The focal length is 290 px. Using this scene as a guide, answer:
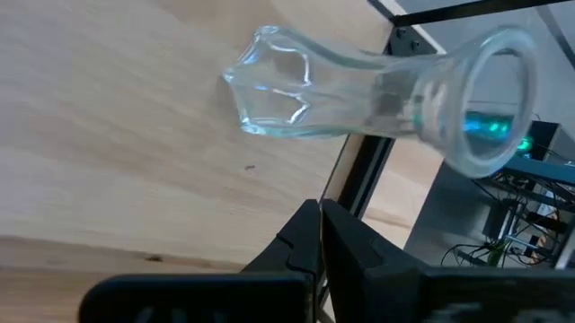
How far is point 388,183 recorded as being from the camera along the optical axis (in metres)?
0.313

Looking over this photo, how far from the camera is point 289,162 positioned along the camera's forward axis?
0.195m

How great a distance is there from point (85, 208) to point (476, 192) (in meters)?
1.920

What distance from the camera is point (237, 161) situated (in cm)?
17.7

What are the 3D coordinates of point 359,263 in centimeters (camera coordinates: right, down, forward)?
(1.4, 2.1, 6.1)

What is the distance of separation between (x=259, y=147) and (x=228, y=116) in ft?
0.090

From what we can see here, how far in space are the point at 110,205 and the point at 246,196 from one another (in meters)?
0.075

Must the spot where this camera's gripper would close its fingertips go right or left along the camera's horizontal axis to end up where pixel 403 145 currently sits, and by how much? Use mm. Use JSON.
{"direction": "right", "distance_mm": 106}

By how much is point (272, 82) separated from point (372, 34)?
0.082m

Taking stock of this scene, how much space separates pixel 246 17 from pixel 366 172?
0.172 metres

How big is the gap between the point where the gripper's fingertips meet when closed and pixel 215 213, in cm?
9.2

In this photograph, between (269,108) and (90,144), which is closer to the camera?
(90,144)

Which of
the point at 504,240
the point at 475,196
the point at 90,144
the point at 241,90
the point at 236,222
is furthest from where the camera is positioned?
the point at 504,240

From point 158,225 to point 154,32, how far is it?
0.102 meters

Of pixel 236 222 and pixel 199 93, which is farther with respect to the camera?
pixel 236 222

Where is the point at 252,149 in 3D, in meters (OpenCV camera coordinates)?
(-0.025, -0.008, 0.180)

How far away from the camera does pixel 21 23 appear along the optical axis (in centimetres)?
11.7

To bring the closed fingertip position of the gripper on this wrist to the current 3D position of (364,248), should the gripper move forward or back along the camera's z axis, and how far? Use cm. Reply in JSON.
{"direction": "back", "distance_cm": 4.2}

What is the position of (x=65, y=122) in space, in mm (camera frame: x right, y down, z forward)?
(-105, -18, 132)

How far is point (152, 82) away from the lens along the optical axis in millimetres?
145

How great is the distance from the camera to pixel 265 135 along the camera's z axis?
18.2 cm

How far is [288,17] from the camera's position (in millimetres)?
169

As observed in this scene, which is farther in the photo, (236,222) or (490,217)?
(490,217)

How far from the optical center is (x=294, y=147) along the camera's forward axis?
19.4 cm

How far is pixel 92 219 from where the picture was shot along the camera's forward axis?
148 millimetres

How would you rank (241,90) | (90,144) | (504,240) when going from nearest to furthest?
(90,144), (241,90), (504,240)

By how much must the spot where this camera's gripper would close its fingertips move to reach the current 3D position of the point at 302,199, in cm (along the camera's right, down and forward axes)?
(-0.4, 0.8, 9.9)
